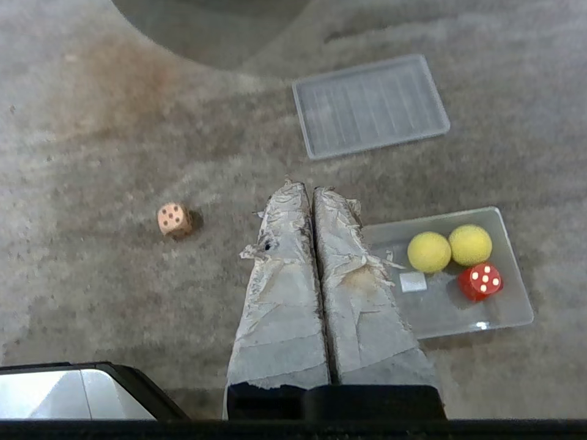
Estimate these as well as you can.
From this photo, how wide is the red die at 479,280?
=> approximately 6.0 cm
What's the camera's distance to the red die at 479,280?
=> approximately 59.9 cm
